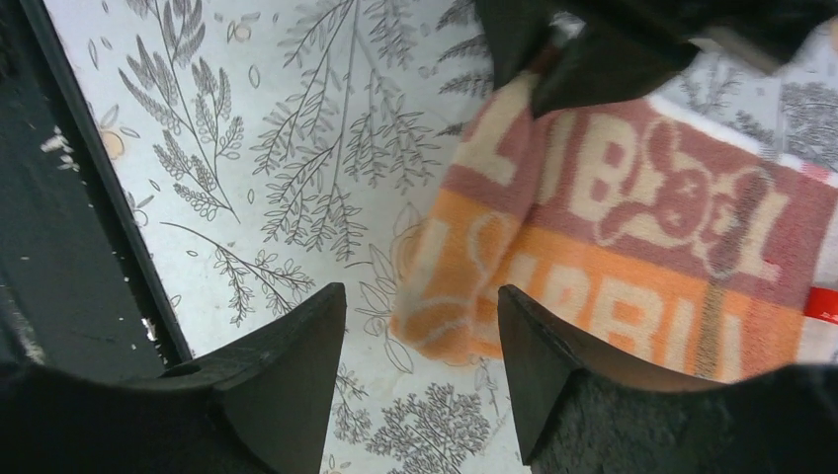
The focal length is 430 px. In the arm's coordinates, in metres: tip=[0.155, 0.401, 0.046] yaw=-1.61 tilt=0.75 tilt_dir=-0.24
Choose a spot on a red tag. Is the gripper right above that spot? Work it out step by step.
Red tag: pixel (818, 311)
Where the gripper would land: (406, 271)
Error right in the picture ~ 0.199 m
Error up in the picture ~ -0.023 m
Picture right, in the arm's axes = (cos(yaw), sin(yaw)) = (cos(-1.61), sin(-1.61)) = (-0.039, -0.999)
Picture up, in the arm's axes = (-sin(yaw), cos(yaw)) = (0.999, -0.039)
Move = error right * picture right + error up * picture up = 0.199 * (-0.039, -0.999) + (-0.023) * (0.999, -0.039) = (-0.031, -0.198) m
Goal = tip + move = (0.155, 0.401) + (-0.031, -0.198) = (0.124, 0.203) m
Distance to move = sqrt((-0.031)**2 + (-0.198)**2) = 0.200 m
Lined up (within 0.02 m)? 0.200 >= 0.02, so no
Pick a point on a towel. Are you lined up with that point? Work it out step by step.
Towel: pixel (615, 206)
Where the gripper would land: (406, 271)
Error right in the picture ~ 0.091 m
Error up in the picture ~ 0.028 m
Picture right, in the arm's axes = (cos(yaw), sin(yaw)) = (cos(-1.61), sin(-1.61)) = (-0.039, -0.999)
Picture up, in the arm's axes = (-sin(yaw), cos(yaw)) = (0.999, -0.039)
Move = error right * picture right + error up * picture up = 0.091 * (-0.039, -0.999) + 0.028 * (0.999, -0.039) = (0.024, -0.092) m
Goal = tip + move = (0.155, 0.401) + (0.024, -0.092) = (0.179, 0.309) m
Distance to move = sqrt(0.024**2 + (-0.092)**2) = 0.095 m
Lined up (within 0.02 m)? 0.095 >= 0.02, so no
